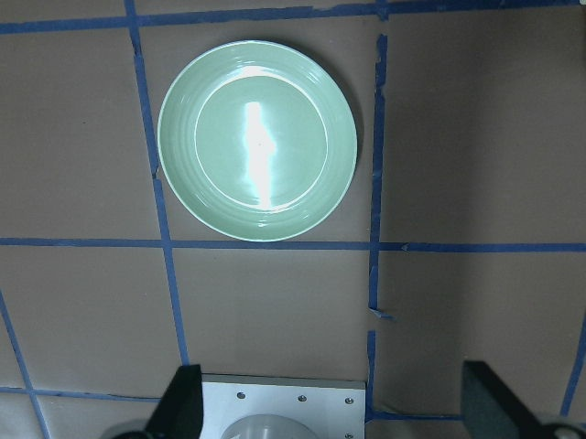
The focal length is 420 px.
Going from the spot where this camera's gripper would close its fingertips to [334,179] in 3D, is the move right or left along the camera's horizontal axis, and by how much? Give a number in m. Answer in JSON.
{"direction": "right", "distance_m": 0.027}

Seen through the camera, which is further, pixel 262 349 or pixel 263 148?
pixel 262 349

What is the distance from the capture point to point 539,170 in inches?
16.60

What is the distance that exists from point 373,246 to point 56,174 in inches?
14.37

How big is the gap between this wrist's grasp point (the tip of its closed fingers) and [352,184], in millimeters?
305

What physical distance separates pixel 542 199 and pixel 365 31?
0.246 m

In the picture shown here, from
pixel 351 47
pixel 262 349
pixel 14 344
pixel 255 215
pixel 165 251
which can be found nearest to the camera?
pixel 351 47

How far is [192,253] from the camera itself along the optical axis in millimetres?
497

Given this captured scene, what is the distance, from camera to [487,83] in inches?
15.61

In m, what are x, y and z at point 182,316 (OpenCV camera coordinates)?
(-0.143, 0.123, 0.532)

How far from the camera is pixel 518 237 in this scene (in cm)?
45.0

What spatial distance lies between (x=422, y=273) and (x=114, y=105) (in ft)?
1.240

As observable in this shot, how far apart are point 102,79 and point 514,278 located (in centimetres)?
48.7

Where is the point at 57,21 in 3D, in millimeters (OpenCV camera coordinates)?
(-236, -195, 415)

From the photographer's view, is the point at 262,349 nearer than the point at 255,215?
No

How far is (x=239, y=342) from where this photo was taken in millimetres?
537

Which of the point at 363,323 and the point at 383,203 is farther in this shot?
the point at 363,323

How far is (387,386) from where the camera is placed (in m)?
0.538

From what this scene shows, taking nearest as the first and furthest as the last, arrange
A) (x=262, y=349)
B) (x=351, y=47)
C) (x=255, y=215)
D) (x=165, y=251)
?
(x=351, y=47)
(x=255, y=215)
(x=165, y=251)
(x=262, y=349)

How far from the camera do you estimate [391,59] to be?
0.397 meters

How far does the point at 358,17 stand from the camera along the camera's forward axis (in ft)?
1.268

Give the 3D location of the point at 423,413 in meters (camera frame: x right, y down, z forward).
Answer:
(0.164, 0.254, 0.549)

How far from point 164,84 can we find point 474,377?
1.297 feet

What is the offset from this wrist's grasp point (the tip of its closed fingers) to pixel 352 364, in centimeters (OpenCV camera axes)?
(5.8, 12.5, 37.1)

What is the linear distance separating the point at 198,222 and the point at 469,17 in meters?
0.340

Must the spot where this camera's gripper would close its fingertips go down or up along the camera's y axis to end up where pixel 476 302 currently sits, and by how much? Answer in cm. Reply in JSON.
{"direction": "down", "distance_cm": 3.7}

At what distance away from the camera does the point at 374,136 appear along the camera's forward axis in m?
0.425
